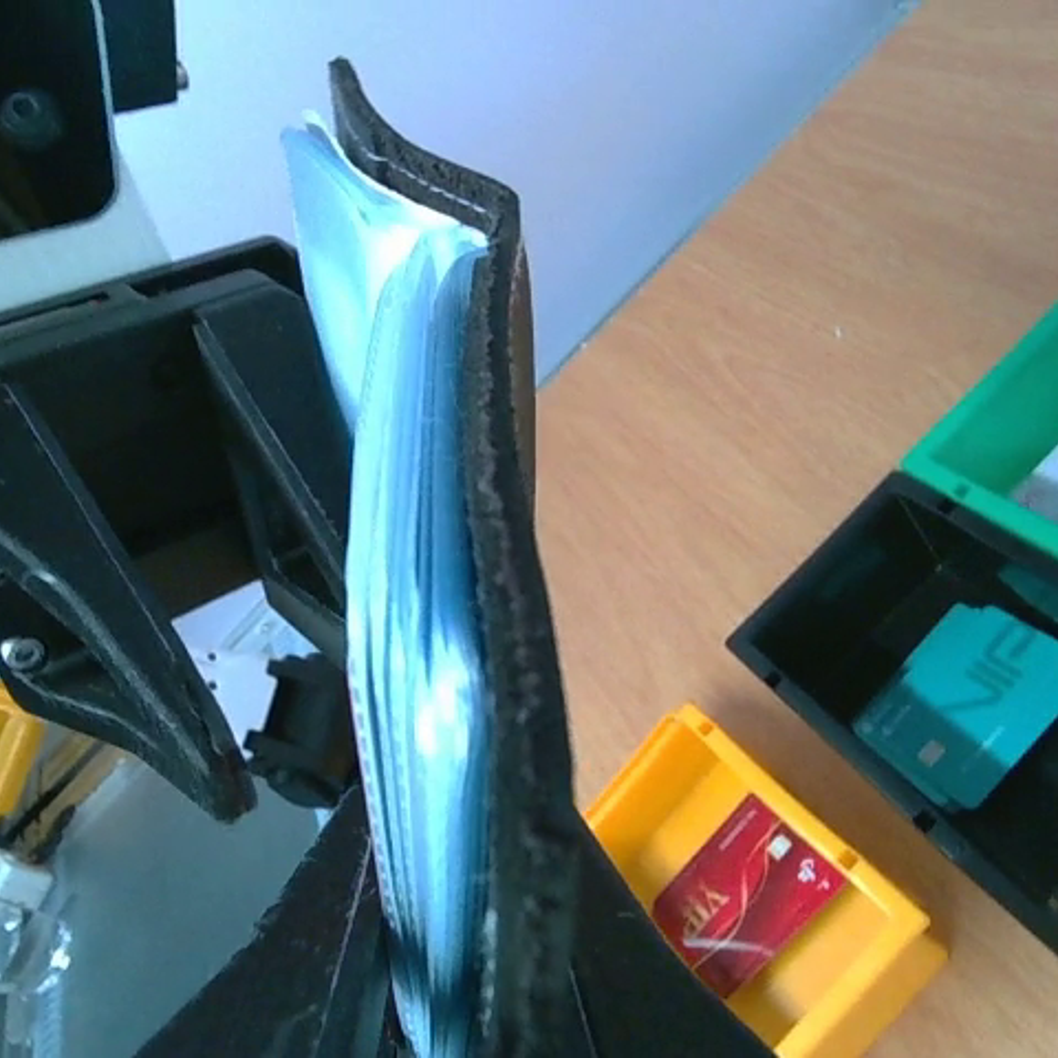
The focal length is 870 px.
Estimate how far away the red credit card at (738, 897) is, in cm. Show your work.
Actual size ~ 5.9 cm
Endpoints: (695, 858), (787, 940)
Apparent size = sqrt((787 - 695)**2 + (940 - 858)**2) = 123 px
Distance = focal length * actual size / apparent size = 870 * 5.9 / 123 = 41.7 cm
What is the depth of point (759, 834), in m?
0.442
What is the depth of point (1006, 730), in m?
0.387
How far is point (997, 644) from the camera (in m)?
0.406
